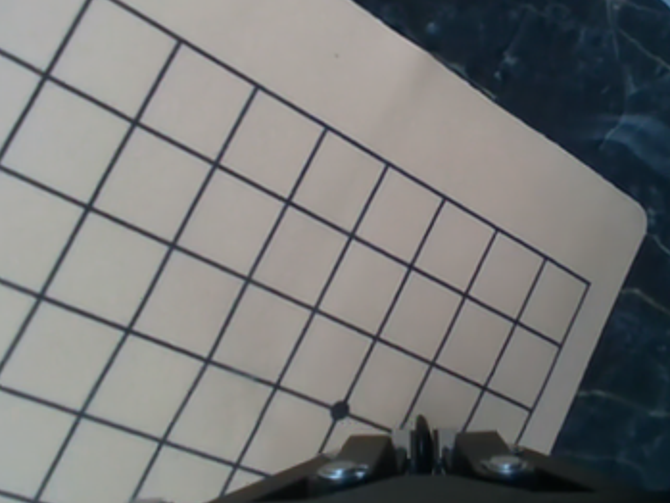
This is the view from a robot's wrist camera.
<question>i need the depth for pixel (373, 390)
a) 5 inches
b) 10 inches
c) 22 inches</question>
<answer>b</answer>
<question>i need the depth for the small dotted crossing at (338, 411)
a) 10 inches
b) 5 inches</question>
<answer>a</answer>
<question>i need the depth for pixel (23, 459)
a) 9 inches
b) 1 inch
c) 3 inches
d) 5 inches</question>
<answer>a</answer>
